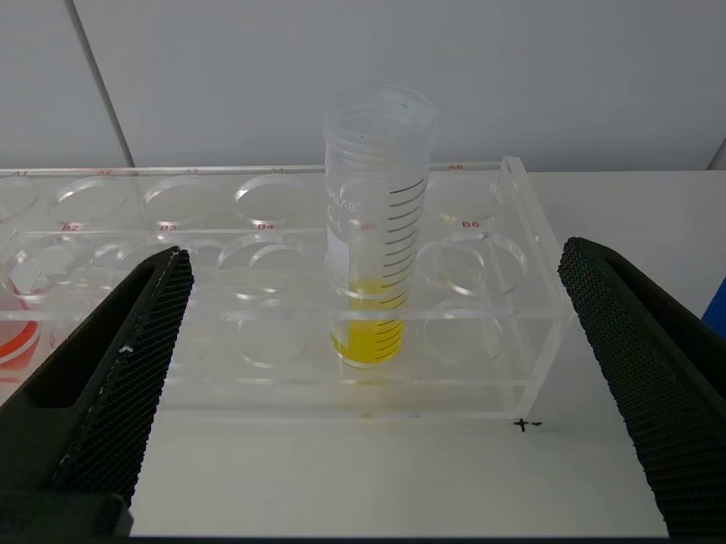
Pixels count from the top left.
How far away from the viewer does point (x=513, y=138) sit? In inches, please. 12.9
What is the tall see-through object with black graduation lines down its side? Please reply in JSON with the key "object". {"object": "centrifuge tube"}
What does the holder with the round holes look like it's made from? Clear acrylic plastic
Please tell me whether point (x=656, y=100) or the yellow tube at (x=373, y=303) is farther from the camera. point (x=656, y=100)
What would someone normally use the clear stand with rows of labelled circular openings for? It is normally used to hold lab tubes upright.
